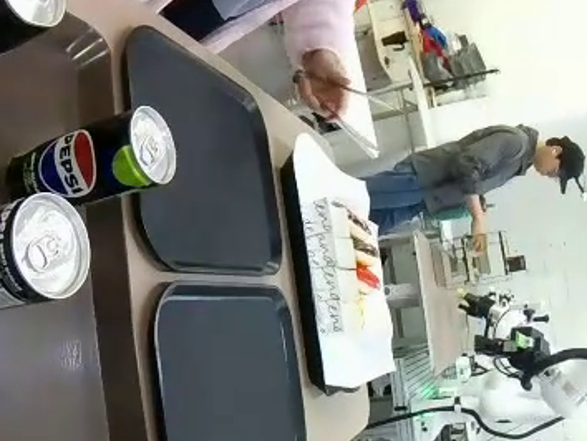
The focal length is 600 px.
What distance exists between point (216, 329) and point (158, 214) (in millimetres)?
147

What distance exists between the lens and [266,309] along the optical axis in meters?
0.77

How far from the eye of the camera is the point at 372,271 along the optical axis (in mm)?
1110

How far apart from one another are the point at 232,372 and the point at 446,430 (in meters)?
2.59

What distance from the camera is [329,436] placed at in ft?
2.98

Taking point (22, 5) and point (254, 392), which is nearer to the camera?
point (22, 5)

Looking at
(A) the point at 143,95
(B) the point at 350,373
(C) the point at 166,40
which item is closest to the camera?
(A) the point at 143,95

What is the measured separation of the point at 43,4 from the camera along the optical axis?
29.0 cm

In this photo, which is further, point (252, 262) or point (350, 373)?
point (350, 373)

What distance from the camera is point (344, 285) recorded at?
3.135 ft

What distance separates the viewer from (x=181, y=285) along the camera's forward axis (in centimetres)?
58.5

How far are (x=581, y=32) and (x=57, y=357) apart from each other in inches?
145.38

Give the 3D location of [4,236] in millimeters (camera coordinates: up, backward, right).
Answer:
(-5, -247, -129)

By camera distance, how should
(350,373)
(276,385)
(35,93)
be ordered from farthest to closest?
(350,373), (276,385), (35,93)

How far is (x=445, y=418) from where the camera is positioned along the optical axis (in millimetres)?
2883

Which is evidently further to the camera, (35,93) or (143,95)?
(143,95)

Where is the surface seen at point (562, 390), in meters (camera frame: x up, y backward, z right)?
(-0.324, -1.084, 0.542)

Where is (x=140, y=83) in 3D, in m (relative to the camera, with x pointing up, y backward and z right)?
(0.141, -0.590, -0.154)

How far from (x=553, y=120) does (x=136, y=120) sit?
11.804 feet

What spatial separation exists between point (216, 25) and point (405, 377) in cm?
235.2

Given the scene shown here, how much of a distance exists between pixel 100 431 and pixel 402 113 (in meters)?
3.28

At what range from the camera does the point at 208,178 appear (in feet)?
2.26

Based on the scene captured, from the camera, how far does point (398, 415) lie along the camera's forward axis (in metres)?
2.76
